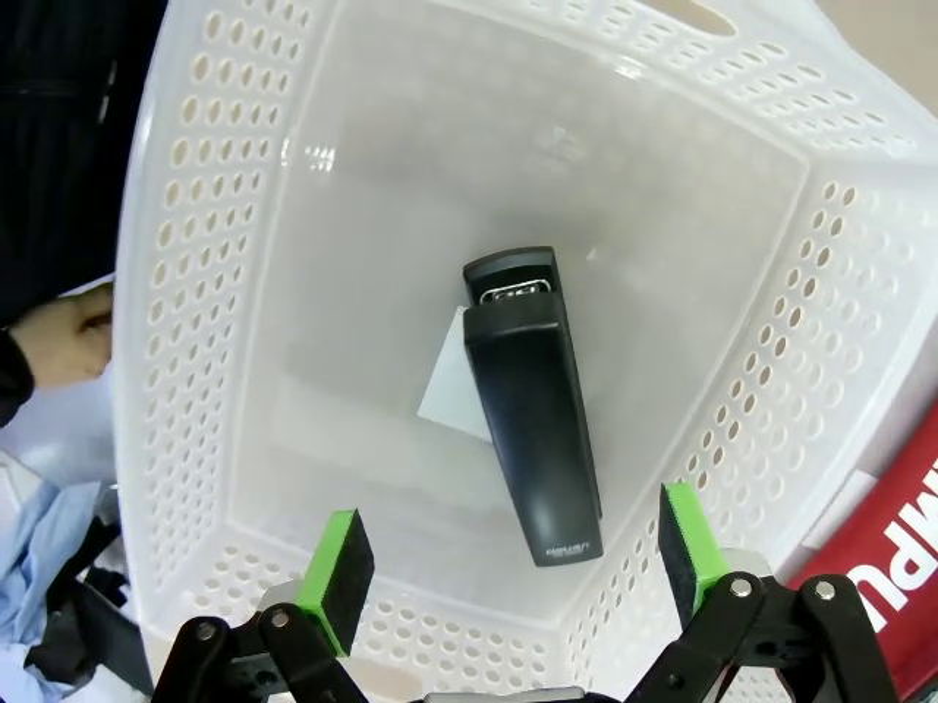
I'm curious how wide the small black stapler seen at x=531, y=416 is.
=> 1.1 inches
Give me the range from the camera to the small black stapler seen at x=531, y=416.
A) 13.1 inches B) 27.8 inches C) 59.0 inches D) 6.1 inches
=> D) 6.1 inches
